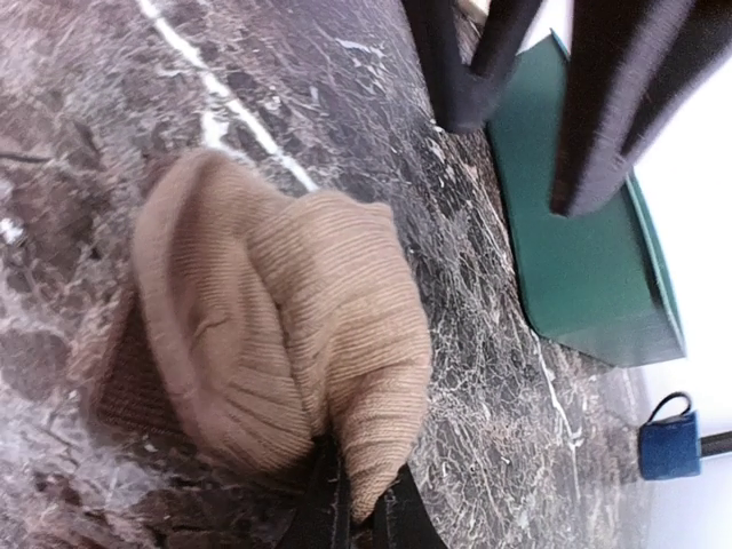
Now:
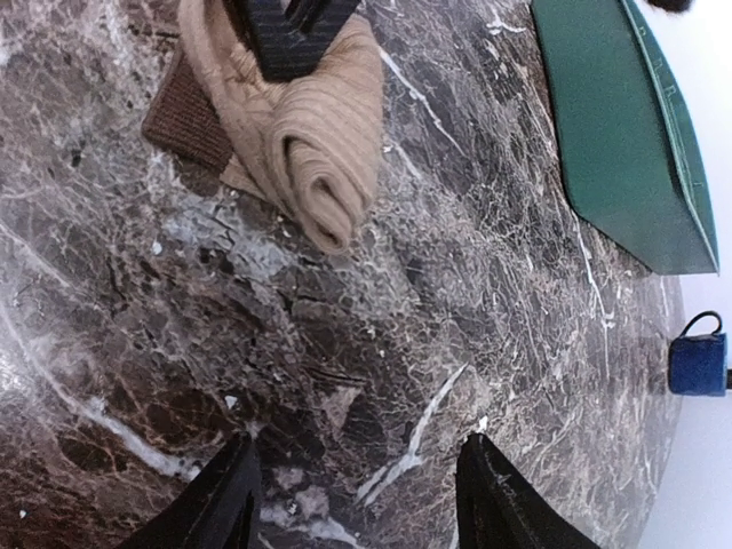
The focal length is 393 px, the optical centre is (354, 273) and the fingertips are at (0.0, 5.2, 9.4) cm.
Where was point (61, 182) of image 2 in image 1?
out of view
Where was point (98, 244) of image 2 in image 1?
out of view
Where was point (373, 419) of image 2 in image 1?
out of view
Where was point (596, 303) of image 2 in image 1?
[562, 427]
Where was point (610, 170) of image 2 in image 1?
[579, 284]
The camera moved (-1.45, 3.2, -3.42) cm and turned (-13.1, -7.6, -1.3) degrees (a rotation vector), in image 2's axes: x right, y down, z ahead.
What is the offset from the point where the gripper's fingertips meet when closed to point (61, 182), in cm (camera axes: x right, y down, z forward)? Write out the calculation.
In image 1: out of view, so can't triangulate
Depth by eye ≈ 8.3 cm
Right of the camera ≈ -7.9 cm
Down from the camera ≈ -2.5 cm
Offset = (right, down, depth) - fingertips = (-7.9, -2.5, 8.3) - (0.0, 5.2, 9.4) = (-7.9, -7.7, -1.1) cm
Is that point where the fingertips would close? no
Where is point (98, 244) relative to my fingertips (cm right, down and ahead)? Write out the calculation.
In image 1: out of view, so can't triangulate
Depth by eye ≈ 8.8 cm
Right of the camera ≈ -6.7 cm
Down from the camera ≈ -0.8 cm
Offset = (right, down, depth) - fingertips = (-6.7, -0.8, 8.8) - (0.0, 5.2, 9.4) = (-6.7, -6.0, -0.6) cm
Is that point where the fingertips would close? no
